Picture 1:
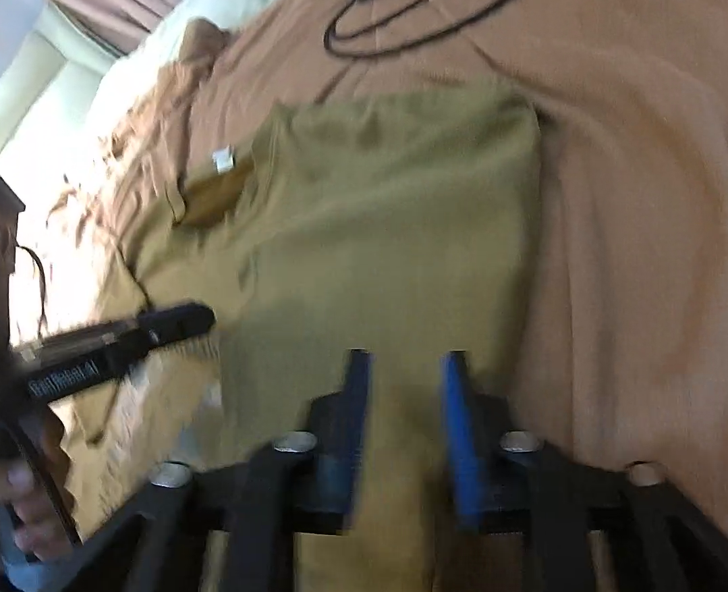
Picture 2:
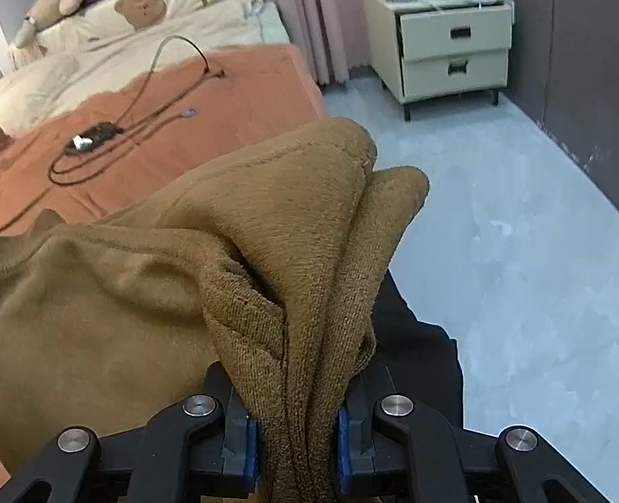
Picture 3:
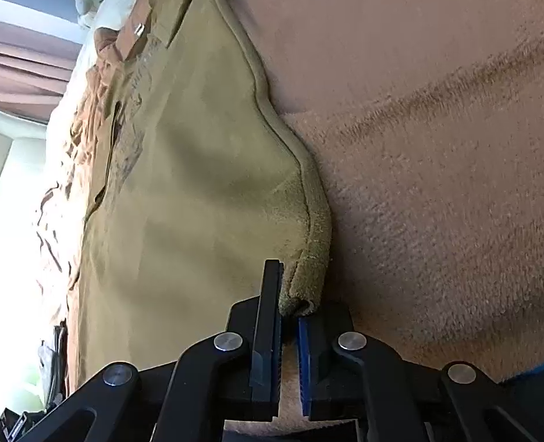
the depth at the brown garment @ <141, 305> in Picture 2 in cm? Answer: 14.3 cm.
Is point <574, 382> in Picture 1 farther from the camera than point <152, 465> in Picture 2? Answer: Yes.
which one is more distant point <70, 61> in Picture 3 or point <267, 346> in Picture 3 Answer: Point <70, 61> in Picture 3.
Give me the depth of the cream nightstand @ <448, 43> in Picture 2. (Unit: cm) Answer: 122.0 cm.
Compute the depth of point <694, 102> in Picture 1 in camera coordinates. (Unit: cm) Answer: 12.6 cm.
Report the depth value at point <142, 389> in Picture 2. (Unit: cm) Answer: 13.5 cm.
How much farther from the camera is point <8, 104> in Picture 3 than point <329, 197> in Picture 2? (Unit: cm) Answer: 146.9 cm.
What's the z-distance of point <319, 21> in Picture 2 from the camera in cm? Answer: 143.7 cm.
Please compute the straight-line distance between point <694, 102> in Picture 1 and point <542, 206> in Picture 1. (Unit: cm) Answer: 8.9 cm.
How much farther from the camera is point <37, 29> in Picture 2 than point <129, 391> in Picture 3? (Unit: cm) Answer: 128.7 cm.
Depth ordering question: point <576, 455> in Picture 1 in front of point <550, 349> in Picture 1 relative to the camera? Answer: Yes.
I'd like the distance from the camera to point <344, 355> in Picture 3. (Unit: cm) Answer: 8.0 cm.
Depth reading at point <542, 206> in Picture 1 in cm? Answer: 17.2 cm.
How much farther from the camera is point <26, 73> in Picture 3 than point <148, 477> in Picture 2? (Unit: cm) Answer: 142.9 cm.
